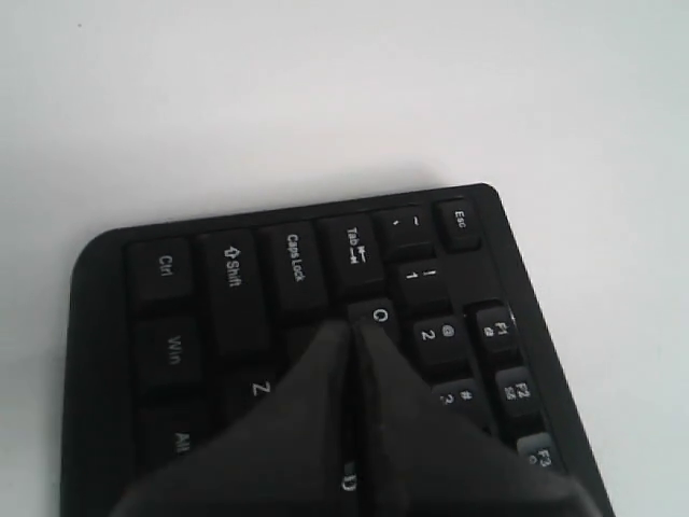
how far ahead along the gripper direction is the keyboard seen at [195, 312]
About 1.4 inches along the axis.
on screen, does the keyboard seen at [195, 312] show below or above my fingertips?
The keyboard seen at [195, 312] appears above the fingertips in the image.
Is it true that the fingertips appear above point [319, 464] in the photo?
Yes.
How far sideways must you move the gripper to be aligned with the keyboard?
That's 1.7 inches left.
